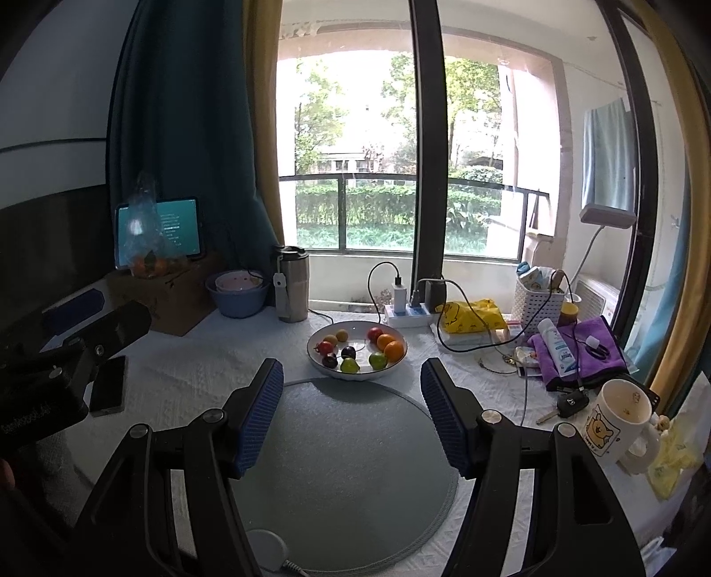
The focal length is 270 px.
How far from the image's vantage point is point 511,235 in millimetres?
1979

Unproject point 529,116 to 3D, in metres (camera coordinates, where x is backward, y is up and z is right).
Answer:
(-1.542, 1.413, 1.444)

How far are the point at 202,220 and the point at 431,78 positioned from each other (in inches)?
27.35

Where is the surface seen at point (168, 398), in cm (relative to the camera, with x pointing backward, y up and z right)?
(-34.4, -17.5, -29.7)

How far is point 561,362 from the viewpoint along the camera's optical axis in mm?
349

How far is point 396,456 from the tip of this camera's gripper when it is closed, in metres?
0.229

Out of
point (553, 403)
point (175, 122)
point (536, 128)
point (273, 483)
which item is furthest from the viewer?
point (536, 128)

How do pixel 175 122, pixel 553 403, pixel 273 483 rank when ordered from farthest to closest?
pixel 175 122 > pixel 553 403 > pixel 273 483

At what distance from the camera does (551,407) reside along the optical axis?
31.1 cm

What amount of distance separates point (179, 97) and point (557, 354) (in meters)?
1.023

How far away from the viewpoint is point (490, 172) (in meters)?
1.866

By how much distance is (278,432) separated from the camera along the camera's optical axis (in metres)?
0.316

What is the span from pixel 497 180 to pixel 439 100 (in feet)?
5.687

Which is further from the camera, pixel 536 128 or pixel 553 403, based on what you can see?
pixel 536 128

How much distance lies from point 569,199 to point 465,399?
2.388 m

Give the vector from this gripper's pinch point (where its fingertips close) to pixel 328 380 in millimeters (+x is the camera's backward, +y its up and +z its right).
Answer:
(-297, -110, -40)

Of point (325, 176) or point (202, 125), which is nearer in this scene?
point (202, 125)

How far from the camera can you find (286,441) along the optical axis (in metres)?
0.303

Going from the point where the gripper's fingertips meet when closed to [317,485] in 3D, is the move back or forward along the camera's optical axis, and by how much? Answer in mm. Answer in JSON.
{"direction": "forward", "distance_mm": 113}

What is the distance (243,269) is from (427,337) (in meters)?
0.529

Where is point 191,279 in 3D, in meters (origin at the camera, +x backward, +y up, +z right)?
(-0.541, 0.024, -0.360)

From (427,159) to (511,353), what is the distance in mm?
465

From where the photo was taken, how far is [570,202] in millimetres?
1592

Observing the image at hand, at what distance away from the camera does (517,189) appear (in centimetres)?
182.7

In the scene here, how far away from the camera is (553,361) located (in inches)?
14.40

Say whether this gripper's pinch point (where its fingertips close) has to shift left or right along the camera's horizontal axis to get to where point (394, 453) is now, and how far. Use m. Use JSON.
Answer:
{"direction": "right", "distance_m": 0.050}

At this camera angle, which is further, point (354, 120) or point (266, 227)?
point (354, 120)
